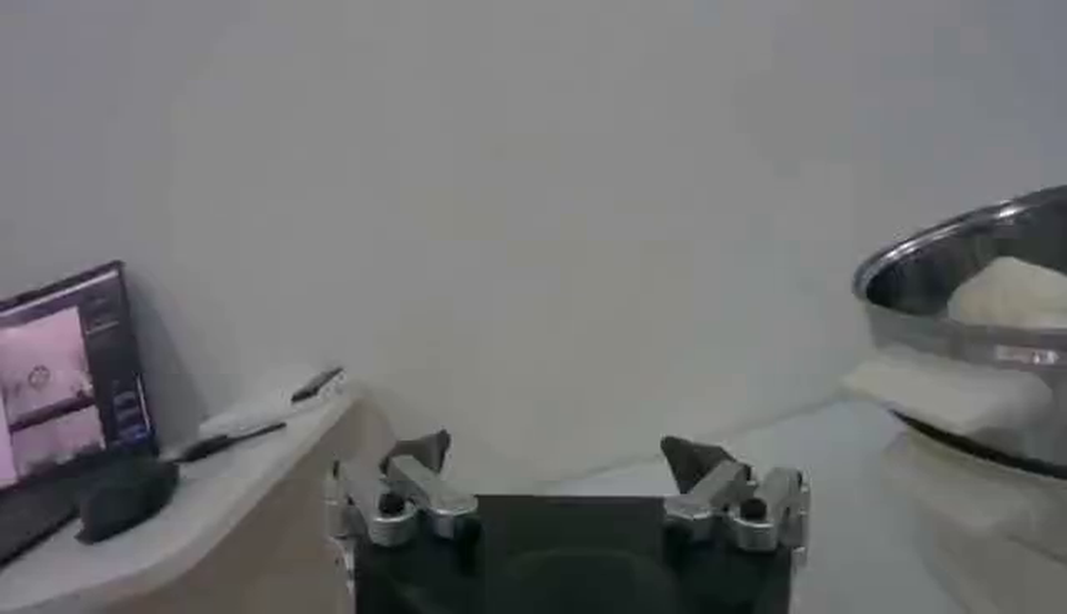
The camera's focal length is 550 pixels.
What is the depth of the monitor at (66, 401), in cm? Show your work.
Physical span ≈ 22.6 cm
Opposite edges: (45, 289), (78, 464)
Apparent span = √((78 − 45)² + (464 − 289)²) = 178 px
Distance from the camera = focal length × physical span ÷ apparent span = 550 × 22.6 ÷ 178 = 69.8 cm
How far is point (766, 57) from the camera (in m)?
0.577
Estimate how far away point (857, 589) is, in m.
0.407
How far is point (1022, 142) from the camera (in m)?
0.571
